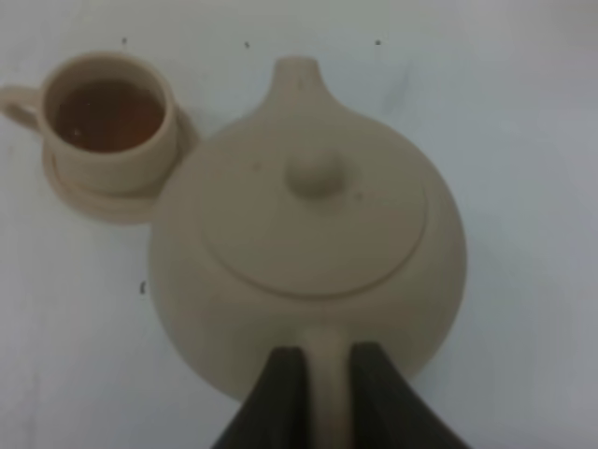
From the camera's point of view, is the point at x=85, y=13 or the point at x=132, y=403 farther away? point at x=85, y=13
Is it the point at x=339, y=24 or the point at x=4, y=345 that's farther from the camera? point at x=339, y=24
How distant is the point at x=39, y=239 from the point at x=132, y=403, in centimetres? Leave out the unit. 8.8
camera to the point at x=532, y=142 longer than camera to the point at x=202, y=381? Yes
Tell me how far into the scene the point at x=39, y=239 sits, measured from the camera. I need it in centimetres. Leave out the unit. 26.8
